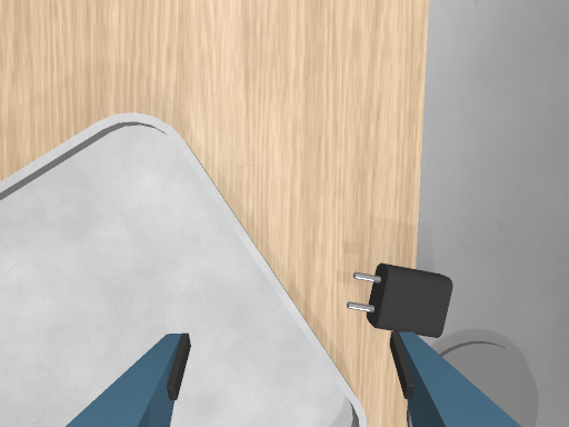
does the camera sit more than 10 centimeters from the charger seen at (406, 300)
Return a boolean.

True

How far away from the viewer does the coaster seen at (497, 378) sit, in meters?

0.282 meters

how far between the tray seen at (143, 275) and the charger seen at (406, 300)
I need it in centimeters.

15.8 centimeters

